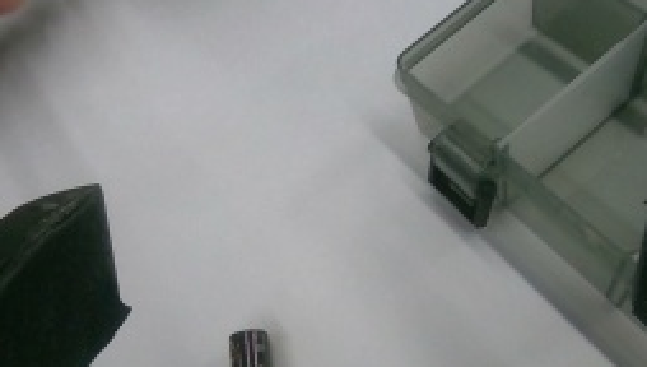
Relative to the camera, is pixel (472, 289) nearer than pixel (92, 245)?
A: No
B: Yes
A

I'm trying to figure out how much farther back pixel (133, 59) is than pixel (401, 342). Any idea?
A: 10.5 cm
B: 5.4 cm
A

Give the depth of pixel (187, 64) relative to the camera.
A: 14.8 cm
B: 52.0 cm
C: 27.8 cm
C

Please report the distance between the lens and pixel (436, 309).
A: 6.5 cm
B: 18.7 cm
C: 13.1 cm
D: 9.2 cm
B

Camera-to-pixel (57, 21) range?
A: 20.0 cm
B: 32.5 cm
B

